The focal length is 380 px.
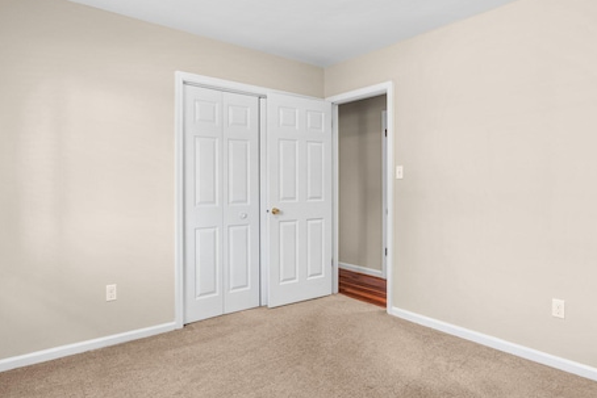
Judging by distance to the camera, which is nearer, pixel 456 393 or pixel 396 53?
pixel 456 393

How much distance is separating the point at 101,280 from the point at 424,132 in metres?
2.88

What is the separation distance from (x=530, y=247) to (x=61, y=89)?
350cm

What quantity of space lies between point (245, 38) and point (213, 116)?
76cm

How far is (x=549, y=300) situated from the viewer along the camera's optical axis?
8.36ft

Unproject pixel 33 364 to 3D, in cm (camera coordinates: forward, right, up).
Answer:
(262, -178, -111)

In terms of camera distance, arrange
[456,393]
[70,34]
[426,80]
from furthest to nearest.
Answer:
[426,80] → [70,34] → [456,393]

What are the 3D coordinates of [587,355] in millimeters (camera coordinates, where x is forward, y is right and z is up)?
(2374, 1816, -980)

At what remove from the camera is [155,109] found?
3109 mm

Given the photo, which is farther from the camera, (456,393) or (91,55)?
(91,55)

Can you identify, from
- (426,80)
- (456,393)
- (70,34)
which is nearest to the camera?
(456,393)

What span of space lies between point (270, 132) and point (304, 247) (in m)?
1.26

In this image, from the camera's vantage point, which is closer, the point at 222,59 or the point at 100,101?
the point at 100,101

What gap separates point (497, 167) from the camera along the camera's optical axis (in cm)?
280

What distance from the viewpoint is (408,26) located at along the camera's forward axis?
10.2 feet

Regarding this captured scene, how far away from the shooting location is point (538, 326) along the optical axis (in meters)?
2.60

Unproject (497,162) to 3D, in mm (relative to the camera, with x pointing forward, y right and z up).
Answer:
(2801, 1496, 280)

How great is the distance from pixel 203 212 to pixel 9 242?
1384mm

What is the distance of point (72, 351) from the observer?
2.77 meters

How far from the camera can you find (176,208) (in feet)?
10.6

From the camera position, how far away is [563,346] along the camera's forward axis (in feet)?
8.13

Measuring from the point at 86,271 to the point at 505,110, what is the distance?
10.8 feet

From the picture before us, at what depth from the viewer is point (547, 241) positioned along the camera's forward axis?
2.55m
